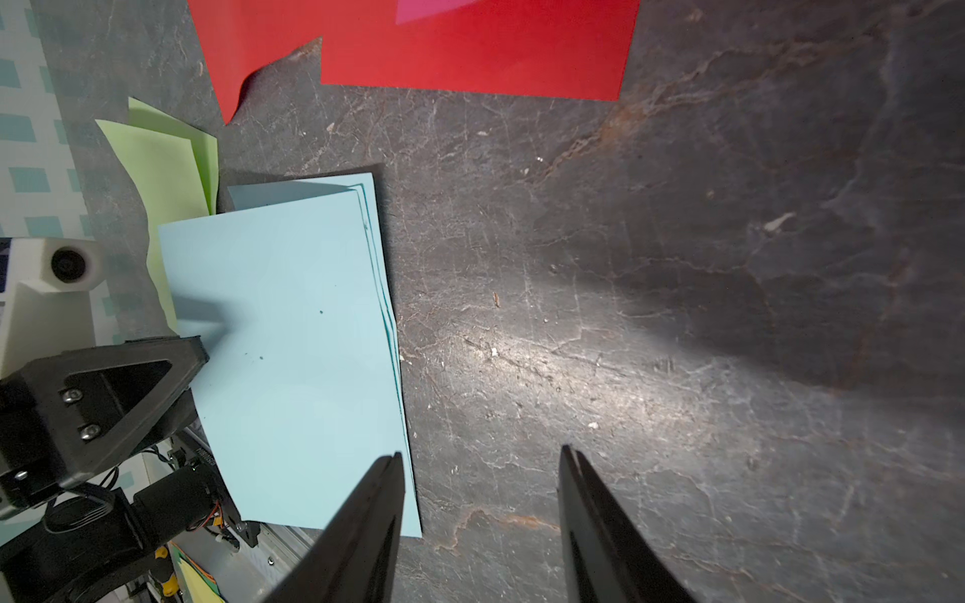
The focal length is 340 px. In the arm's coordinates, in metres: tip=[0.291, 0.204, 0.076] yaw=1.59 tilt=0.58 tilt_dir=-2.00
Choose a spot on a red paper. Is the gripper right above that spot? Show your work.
Red paper: pixel (497, 46)
Going straight down, the gripper lands at: (553, 381)
Error right in the image ~ -0.028 m
Error up in the image ~ 0.129 m
Image right, in the arm's axes = (cos(yaw), sin(yaw)) = (cos(1.59), sin(1.59)) = (-0.019, 1.000)
Image up, in the arm's axes = (-sin(yaw), cos(yaw)) = (-1.000, -0.019)
Move = error right * image right + error up * image up = -0.028 * (-0.019, 1.000) + 0.129 * (-1.000, -0.019) = (-0.128, -0.030) m
New position = tip + move = (0.291, 0.204) + (-0.128, -0.030) = (0.163, 0.174) m
Length of the move = sqrt((-0.128)**2 + (-0.030)**2) = 0.131 m
Lined up (within 0.02 m)? 0.131 >= 0.02, so no
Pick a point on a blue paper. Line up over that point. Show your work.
Blue paper: pixel (276, 275)
Going straight down, the gripper lands at: (553, 381)
Error right in the image ~ -0.181 m
Error up in the image ~ 0.030 m
Image right, in the arm's axes = (cos(yaw), sin(yaw)) = (cos(1.59), sin(1.59)) = (-0.019, 1.000)
Image up, in the arm's axes = (-sin(yaw), cos(yaw)) = (-1.000, -0.019)
Move = error right * image right + error up * image up = -0.181 * (-0.019, 1.000) + 0.030 * (-1.000, -0.019) = (-0.027, -0.182) m
New position = tip + move = (0.291, 0.204) + (-0.027, -0.182) = (0.264, 0.022) m
Length of the move = sqrt((-0.027)**2 + (-0.182)**2) = 0.184 m
Already lined up (within 0.02 m)? 0.184 >= 0.02, so no
